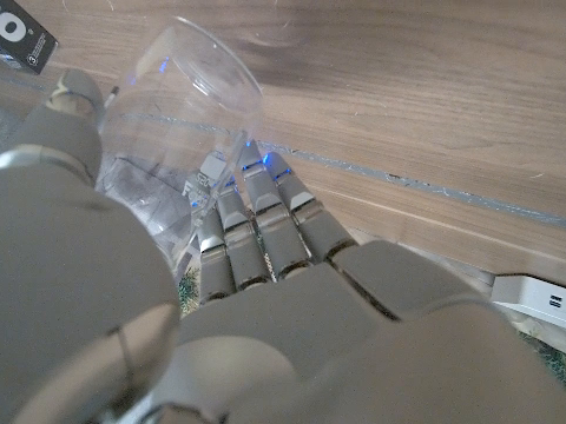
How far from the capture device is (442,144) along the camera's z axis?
0.226 metres

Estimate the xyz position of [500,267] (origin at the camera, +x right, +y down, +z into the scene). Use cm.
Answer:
(33.2, 8.1, 45.8)

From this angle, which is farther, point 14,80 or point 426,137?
point 14,80

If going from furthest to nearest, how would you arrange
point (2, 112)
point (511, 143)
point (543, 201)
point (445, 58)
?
1. point (2, 112)
2. point (543, 201)
3. point (511, 143)
4. point (445, 58)

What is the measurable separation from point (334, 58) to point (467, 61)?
0.071 meters

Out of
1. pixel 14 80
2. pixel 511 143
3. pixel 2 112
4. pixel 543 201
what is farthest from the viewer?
pixel 2 112

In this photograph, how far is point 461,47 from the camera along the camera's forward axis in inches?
5.91

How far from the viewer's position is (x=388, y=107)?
0.206 metres

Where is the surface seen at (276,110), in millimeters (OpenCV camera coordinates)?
(-8, -88, 253)

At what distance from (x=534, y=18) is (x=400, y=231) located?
1.171 feet

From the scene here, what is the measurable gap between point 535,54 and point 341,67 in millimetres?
92

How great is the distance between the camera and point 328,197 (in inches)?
17.02

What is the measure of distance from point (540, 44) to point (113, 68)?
34.5 cm

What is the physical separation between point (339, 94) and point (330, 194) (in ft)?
0.718

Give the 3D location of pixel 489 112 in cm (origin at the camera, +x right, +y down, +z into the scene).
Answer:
(12.5, -5.6, 18.4)

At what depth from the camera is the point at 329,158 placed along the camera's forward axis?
312 mm

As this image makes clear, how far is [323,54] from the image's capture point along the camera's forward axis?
0.587 feet

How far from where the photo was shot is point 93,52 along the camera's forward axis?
0.852 feet

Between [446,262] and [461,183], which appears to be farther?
[446,262]

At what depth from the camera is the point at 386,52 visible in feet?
0.540

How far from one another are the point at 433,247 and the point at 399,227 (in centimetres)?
8.4

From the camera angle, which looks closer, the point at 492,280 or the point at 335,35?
the point at 335,35

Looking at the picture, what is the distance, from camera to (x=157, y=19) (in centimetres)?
19.1
